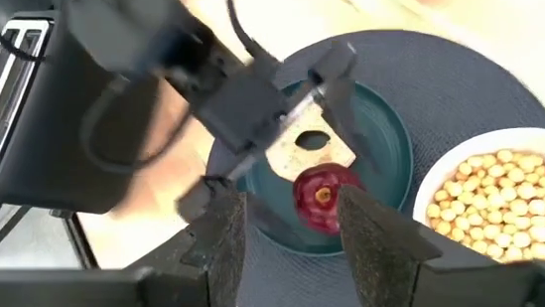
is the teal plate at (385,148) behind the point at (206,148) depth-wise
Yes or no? no
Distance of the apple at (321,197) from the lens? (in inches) 11.4 in
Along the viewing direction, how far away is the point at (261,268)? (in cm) 38.0 cm
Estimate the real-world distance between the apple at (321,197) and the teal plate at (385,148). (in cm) 10.4 cm
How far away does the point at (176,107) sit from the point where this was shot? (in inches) 19.4 in
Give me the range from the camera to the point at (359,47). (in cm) 39.6 cm
